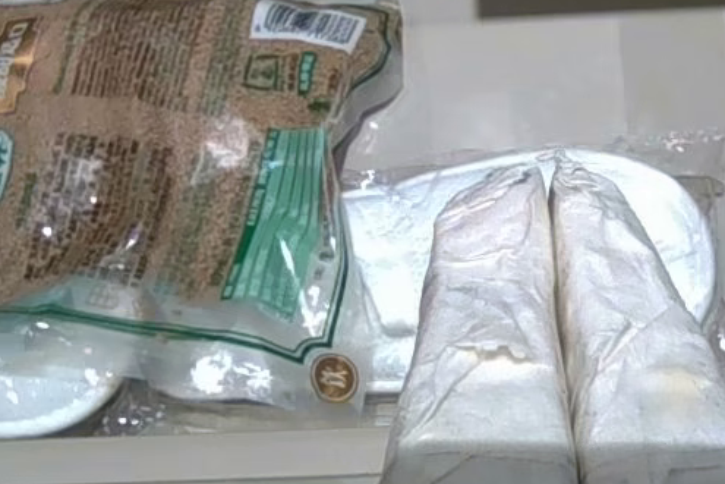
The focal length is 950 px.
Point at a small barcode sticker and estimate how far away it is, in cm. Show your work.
Pixel: (287, 21)
Edges: (252, 17), (362, 33)
Size in the image = sqrt((362 - 252)**2 + (33 - 17)**2) = 111 px
Physical size ~ 5.6 cm
Distance = focal length * physical size / size in the image = 950 * 5.6 / 111 = 47.9 cm
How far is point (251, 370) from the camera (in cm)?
41.5
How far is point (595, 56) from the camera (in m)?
0.502
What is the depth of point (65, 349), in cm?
42.3
